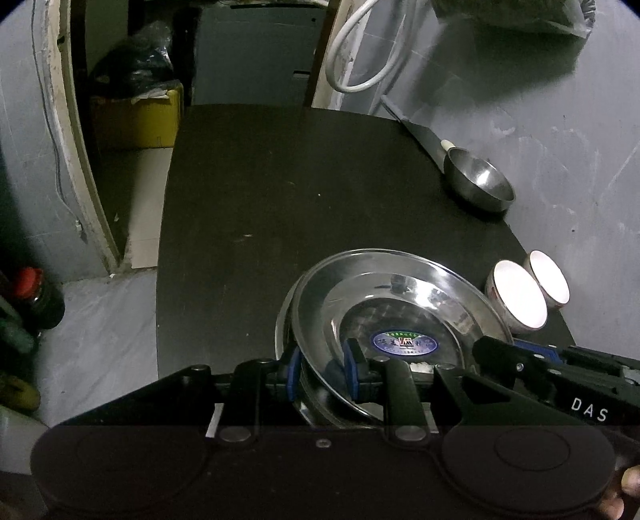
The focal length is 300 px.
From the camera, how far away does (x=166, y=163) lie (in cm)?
139.2

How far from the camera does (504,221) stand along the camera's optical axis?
0.430 metres

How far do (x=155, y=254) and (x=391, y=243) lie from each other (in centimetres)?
107.7

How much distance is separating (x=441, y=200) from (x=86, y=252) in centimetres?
113.2

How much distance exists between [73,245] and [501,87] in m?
1.290

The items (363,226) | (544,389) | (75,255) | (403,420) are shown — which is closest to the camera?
(403,420)

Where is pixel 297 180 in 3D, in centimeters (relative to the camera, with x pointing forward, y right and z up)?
(34.6, -3.3, 11.3)

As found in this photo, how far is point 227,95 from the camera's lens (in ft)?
3.094

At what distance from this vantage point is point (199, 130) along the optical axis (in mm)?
369

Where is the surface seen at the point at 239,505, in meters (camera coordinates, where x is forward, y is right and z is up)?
(0.038, -0.014, -0.039)

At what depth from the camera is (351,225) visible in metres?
0.320

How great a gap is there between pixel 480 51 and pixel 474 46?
0.062 ft

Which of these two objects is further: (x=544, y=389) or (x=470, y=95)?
(x=470, y=95)

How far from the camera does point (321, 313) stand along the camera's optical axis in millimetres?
193

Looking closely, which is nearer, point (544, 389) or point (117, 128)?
point (544, 389)

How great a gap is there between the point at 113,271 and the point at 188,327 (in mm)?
1067

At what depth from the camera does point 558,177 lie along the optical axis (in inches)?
12.63

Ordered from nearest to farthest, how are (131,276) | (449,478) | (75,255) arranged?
(449,478), (75,255), (131,276)

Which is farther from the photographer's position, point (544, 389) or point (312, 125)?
point (312, 125)

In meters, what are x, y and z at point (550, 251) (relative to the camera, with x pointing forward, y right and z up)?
(0.356, 0.342, 0.036)

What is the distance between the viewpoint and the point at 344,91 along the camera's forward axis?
2.016 feet

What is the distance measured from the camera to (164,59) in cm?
107.2

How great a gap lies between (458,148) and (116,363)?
3.651 feet
